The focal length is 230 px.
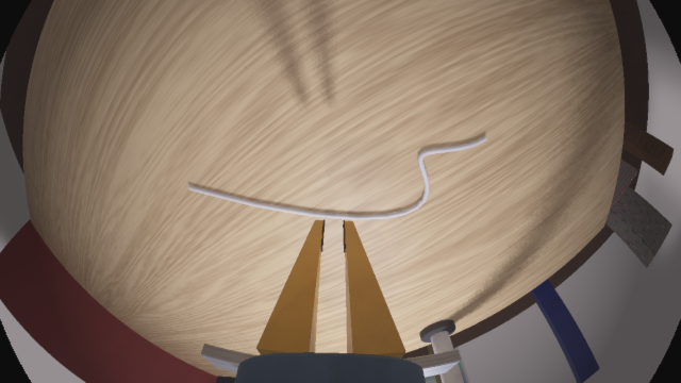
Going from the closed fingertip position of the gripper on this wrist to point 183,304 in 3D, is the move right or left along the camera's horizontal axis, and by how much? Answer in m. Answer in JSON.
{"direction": "left", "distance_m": 0.338}

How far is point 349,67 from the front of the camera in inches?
6.98

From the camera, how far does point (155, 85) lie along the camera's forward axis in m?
0.165

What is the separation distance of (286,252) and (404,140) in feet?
0.653

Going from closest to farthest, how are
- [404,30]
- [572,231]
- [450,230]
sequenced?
[404,30] < [450,230] < [572,231]

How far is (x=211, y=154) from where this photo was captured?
0.691ft

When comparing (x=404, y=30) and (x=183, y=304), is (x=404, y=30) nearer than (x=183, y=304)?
Yes

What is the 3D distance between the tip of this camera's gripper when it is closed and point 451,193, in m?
0.161

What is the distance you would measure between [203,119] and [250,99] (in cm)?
5.6

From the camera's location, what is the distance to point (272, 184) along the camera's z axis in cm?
23.2

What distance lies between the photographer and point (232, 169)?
0.725 ft

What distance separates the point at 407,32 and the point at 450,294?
0.419 m

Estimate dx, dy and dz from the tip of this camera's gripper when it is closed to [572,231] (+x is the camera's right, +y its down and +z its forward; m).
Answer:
(0.545, 0.070, 0.153)

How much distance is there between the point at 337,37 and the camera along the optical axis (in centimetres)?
16.3

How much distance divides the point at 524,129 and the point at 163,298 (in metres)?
0.722

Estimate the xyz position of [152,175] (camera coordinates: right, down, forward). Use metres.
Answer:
(-0.238, -0.021, 0.216)

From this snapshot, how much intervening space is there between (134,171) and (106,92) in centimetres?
11.6

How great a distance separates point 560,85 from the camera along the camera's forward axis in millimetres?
173

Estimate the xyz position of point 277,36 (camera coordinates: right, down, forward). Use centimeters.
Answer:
(-5.5, -13.4, 15.9)

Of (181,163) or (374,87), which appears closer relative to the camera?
(374,87)

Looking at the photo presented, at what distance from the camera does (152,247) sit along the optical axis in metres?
0.279

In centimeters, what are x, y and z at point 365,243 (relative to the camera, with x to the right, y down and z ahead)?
(3.2, 6.5, 27.9)

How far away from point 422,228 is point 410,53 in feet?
0.665

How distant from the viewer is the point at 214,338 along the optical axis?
45.6 centimetres

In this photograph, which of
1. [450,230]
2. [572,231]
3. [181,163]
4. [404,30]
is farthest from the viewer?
[572,231]

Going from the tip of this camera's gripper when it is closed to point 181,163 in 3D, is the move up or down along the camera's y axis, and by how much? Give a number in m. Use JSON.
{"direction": "up", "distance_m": 0.055}
